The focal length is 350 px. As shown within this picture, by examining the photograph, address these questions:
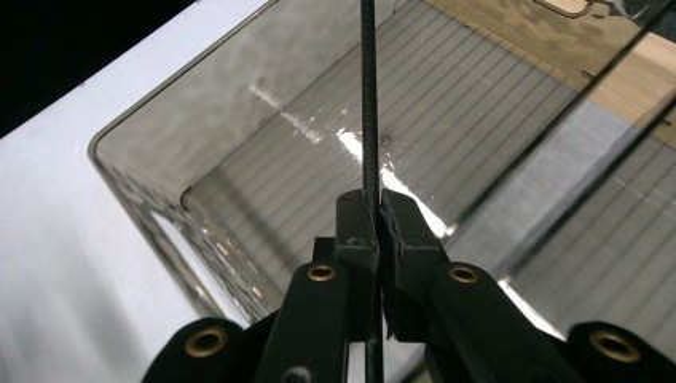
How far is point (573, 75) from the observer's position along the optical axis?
8.91 inches

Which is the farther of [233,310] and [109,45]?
[109,45]

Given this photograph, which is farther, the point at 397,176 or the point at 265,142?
the point at 265,142

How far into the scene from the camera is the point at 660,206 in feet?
0.625

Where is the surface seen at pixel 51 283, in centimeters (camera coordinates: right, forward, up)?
(-19.1, 23.0, -6.1)

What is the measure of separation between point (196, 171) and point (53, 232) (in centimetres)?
11.6

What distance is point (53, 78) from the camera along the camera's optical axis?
30.2 cm

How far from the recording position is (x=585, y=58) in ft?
0.714

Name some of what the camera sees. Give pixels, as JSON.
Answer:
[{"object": "black chopstick", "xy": [367, 96]}]

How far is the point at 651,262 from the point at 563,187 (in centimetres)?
5.5

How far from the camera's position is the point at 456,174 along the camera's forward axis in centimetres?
21.4

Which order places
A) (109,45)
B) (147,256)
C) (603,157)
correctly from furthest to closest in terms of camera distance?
(109,45) → (147,256) → (603,157)

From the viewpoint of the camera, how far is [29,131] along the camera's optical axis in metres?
0.284

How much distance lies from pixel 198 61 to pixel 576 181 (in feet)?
0.737

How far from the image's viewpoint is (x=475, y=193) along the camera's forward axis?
207 millimetres

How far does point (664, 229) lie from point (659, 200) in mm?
17

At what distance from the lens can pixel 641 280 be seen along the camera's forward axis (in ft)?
0.585

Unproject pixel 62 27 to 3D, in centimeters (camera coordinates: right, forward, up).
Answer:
(-24.0, 30.0, 14.3)
